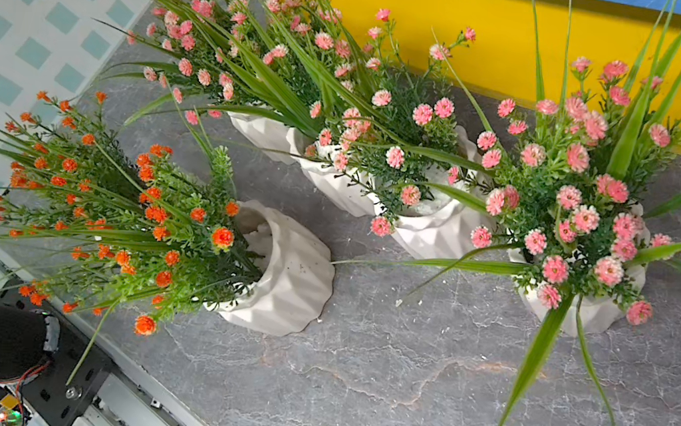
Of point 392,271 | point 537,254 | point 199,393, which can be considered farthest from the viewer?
point 199,393

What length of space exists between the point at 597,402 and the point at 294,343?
0.827ft

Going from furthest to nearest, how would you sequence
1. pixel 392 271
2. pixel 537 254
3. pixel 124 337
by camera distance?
pixel 124 337
pixel 392 271
pixel 537 254

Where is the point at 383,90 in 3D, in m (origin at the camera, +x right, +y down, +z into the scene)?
(0.027, -0.067, 0.267)

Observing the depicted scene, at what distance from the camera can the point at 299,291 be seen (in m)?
0.37

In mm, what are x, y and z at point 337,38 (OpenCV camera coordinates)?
(1, -97, 279)

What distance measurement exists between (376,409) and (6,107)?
670 millimetres

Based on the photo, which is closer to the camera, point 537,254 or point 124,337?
point 537,254

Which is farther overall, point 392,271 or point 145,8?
point 145,8

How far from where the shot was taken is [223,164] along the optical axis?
1.083 ft

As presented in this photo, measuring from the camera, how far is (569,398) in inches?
11.17

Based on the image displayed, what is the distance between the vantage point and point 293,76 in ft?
1.05

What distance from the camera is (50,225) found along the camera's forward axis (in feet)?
1.27

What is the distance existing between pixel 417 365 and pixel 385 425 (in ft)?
0.16

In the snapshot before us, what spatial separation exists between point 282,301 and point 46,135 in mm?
223

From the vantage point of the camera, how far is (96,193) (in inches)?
14.36

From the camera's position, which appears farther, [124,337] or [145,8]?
[145,8]

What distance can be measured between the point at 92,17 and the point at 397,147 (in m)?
0.70

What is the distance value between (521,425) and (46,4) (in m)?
0.79

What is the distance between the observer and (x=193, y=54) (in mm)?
379

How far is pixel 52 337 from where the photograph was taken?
20.67 inches

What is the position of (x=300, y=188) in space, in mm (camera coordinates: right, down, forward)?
(-35, -23, 475)

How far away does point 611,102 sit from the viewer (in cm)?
18.6
